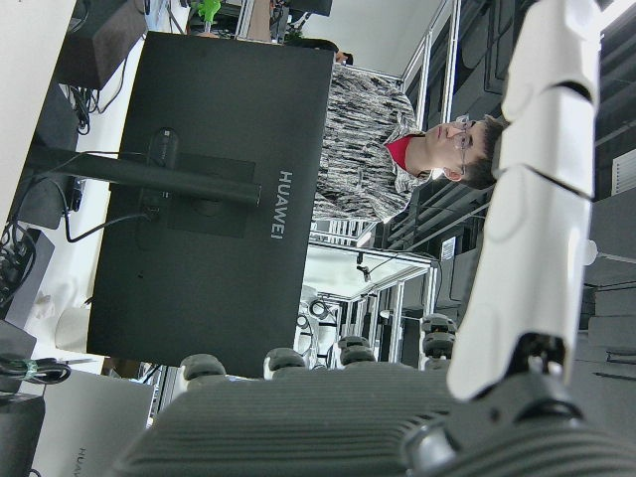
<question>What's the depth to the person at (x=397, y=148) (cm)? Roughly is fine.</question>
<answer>About 151 centimetres from the camera.</answer>
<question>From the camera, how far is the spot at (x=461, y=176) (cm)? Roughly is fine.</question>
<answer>142 centimetres.</answer>
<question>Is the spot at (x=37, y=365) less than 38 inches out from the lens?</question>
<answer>yes</answer>
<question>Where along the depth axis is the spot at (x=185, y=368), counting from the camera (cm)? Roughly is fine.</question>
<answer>Around 18 centimetres.</answer>
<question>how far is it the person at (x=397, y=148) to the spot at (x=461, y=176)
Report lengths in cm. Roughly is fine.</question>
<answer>Approximately 23 centimetres.</answer>
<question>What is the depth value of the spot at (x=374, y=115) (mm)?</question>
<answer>It's 1511 millimetres away.</answer>
